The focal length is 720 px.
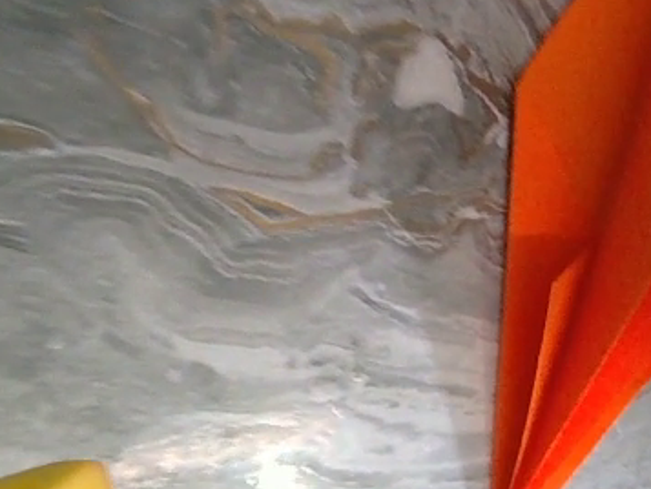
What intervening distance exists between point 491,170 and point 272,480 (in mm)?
95

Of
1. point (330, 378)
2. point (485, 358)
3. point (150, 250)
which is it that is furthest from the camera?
point (485, 358)

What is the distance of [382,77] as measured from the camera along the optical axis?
164 millimetres

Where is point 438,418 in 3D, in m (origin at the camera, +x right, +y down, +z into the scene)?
(0.031, 0.047, 0.194)

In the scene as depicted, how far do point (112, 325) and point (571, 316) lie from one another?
12.9 centimetres

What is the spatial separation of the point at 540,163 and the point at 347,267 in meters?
0.066

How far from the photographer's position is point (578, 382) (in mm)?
197

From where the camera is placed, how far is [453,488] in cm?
20.2

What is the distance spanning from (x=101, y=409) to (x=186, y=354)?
0.063 ft

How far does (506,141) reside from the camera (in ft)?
0.617

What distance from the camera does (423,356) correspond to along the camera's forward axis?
0.187 m

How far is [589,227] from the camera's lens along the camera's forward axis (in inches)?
8.16

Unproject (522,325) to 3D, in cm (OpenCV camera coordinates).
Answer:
(5.6, 2.3, 20.1)

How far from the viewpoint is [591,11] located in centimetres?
19.5

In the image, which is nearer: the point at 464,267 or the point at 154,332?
the point at 154,332

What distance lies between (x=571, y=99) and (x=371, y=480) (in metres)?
0.118

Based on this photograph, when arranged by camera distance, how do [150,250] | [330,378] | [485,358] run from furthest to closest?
1. [485,358]
2. [330,378]
3. [150,250]

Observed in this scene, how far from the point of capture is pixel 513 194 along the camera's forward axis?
0.191 m

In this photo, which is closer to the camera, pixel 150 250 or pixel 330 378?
pixel 150 250

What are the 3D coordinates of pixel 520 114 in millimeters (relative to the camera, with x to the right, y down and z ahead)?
(52, -35, 188)

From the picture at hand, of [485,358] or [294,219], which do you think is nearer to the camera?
[294,219]

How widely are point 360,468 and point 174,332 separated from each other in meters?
0.064

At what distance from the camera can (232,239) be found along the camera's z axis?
153 millimetres
